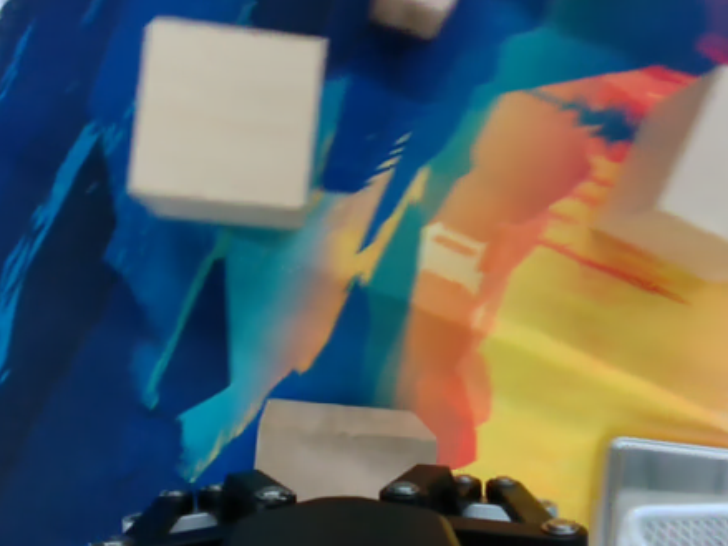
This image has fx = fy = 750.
Query: Depth reading at the point at column 72, row 309, in centimeters? Tell me briefly.
Result: Looks like 31.1cm.
Query: Tell me the distance between the camera and the point at column 312, row 291. Use centimeters. Tell me briefly.
Result: Depth: 32.1cm.
Query: Please report the distance between the lens and the point at column 548, row 97. Use centimeters. Tell me briefly.
Result: Somewhere near 33.5cm.
Query: From where this photo was taken, how far away is the point at column 45, row 276, in centimeters? Tell me briefly.
Result: 31.0cm from the camera.
